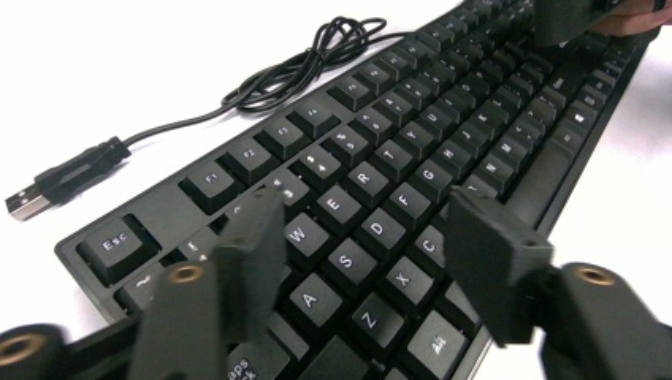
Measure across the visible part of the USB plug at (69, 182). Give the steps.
Physical span ≈ 1.3 cm
Endpoints: (60, 165), (76, 194)
Span in pixels = √((76 − 60)² + (194 − 165)²) = 33 px
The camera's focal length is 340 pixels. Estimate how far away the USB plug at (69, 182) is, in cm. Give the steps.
Distance from the camera = focal length × physical span / span in pixels = 340 × 1.3 / 33 = 13.4 cm
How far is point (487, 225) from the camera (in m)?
0.075
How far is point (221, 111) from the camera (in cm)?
16.6
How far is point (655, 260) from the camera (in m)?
0.165
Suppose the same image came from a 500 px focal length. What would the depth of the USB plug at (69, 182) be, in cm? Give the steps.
Distance from the camera = focal length × physical span / span in pixels = 500 × 1.3 / 33 = 19.7 cm
